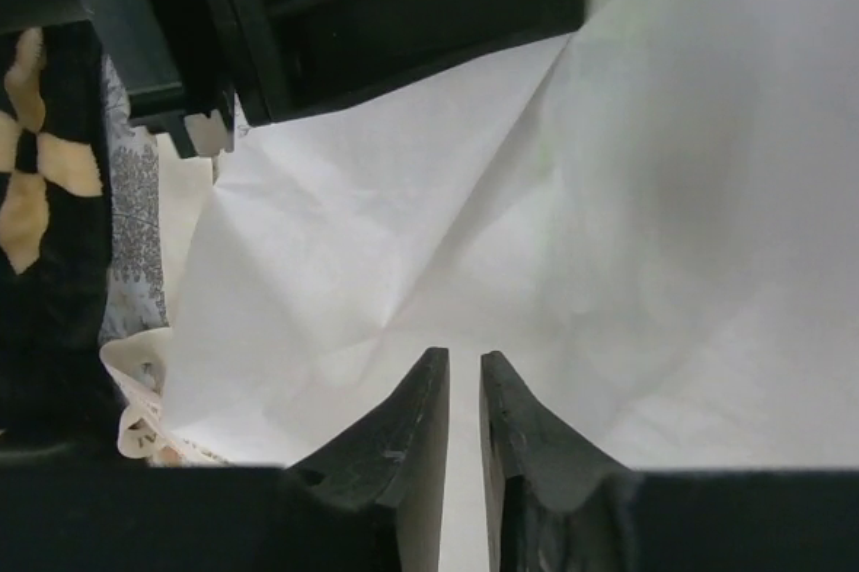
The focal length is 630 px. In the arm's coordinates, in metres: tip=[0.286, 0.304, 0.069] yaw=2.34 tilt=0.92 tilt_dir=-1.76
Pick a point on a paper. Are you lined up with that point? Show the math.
Paper: at (708, 204)
Going straight down, the gripper lands at: (585, 318)
Error right in the picture: about 0.035 m
Error up in the picture: about 0.037 m
Picture right, in the arm's axes = (cos(yaw), sin(yaw)) = (cos(2.34), sin(2.34)) = (-0.696, 0.718)
Picture up, in the arm's axes = (-sin(yaw), cos(yaw)) = (-0.718, -0.696)
Move = error right * picture right + error up * picture up = 0.035 * (-0.696, 0.718) + 0.037 * (-0.718, -0.696) = (-0.051, -0.001) m
Target = tip + move = (0.286, 0.304) + (-0.051, -0.001) = (0.235, 0.303) m
Length of the move = sqrt((-0.051)^2 + (-0.001)^2) = 0.051 m
Lined up (within 0.02 m)? 0.051 >= 0.02, so no
